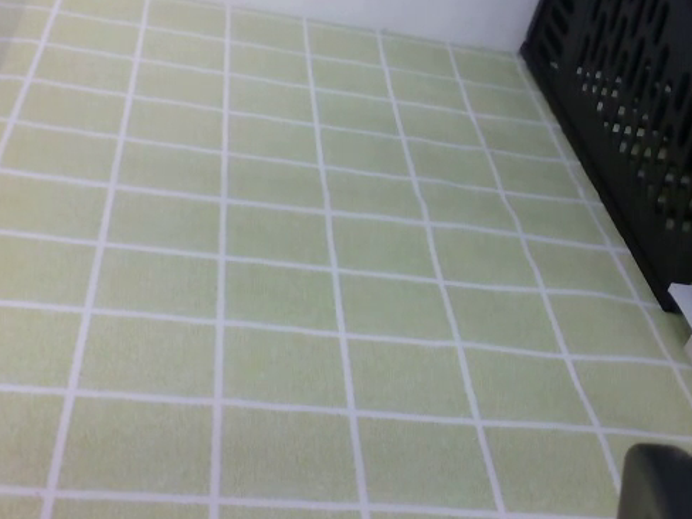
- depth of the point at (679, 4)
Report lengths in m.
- 0.440 metres.
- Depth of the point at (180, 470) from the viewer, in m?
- 0.283 metres.
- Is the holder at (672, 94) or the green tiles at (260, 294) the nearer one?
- The green tiles.
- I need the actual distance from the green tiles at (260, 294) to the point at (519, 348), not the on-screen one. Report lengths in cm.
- 11.4 centimetres.
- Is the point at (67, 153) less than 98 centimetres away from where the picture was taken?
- Yes.
